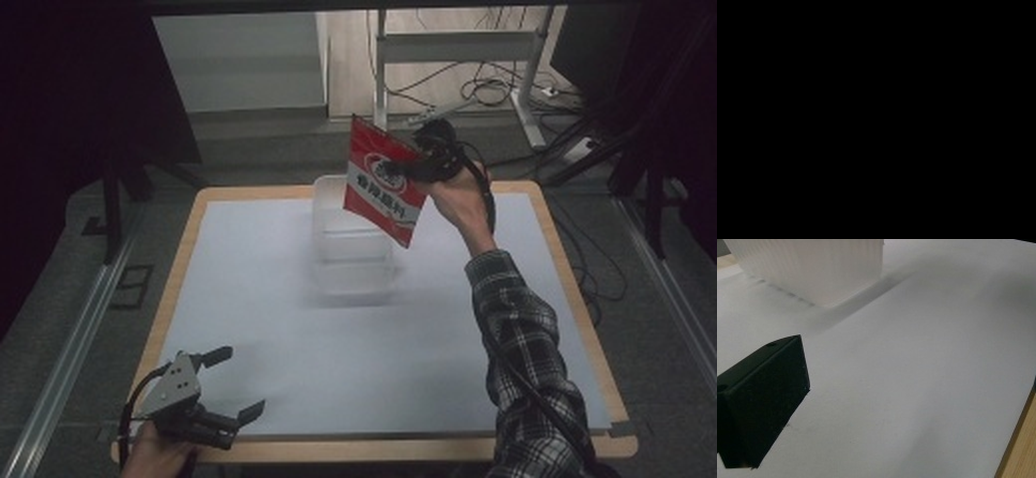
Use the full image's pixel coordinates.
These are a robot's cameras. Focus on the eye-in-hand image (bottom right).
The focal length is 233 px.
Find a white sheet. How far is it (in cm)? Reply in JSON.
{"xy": [935, 354], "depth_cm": 24.6}
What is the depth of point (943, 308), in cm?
31.3
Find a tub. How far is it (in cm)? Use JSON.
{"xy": [818, 257], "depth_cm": 26.2}
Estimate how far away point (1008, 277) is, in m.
0.386
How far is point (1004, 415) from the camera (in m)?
0.192
